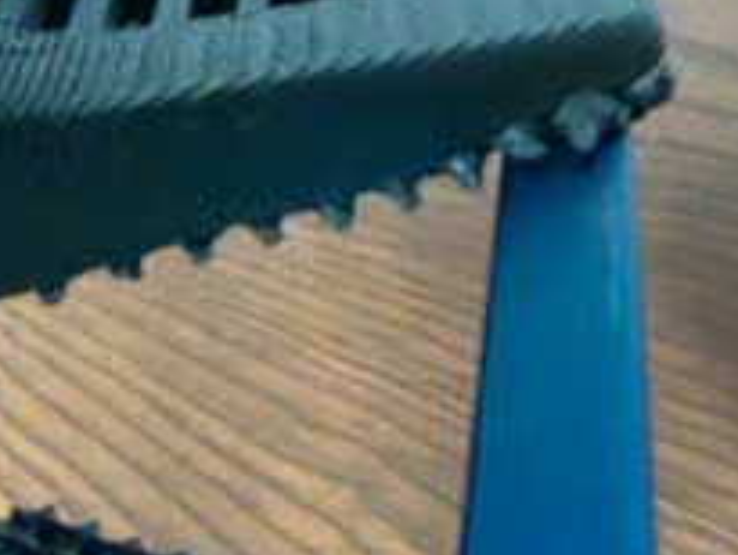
> please estimate depth for point 351,445
Use cm.
33.4 centimetres
> whats closer to the camera point 624,70 or point 124,524
point 624,70
> Could you work out the distance between point 124,524 and point 671,423? Use cm.
18.0 centimetres
